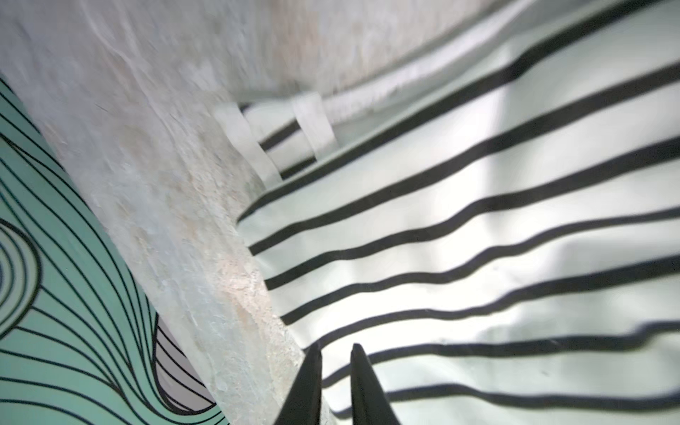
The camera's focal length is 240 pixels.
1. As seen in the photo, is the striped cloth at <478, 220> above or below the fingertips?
The striped cloth at <478, 220> appears above the fingertips in the photo.
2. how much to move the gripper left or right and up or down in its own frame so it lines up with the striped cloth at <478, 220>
Shift 2.1 inches to the right and 1.8 inches up.
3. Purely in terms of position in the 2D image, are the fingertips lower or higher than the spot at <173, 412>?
The fingertips are higher in the 2D image.
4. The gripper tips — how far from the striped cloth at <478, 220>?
My estimate: 2.9 inches.
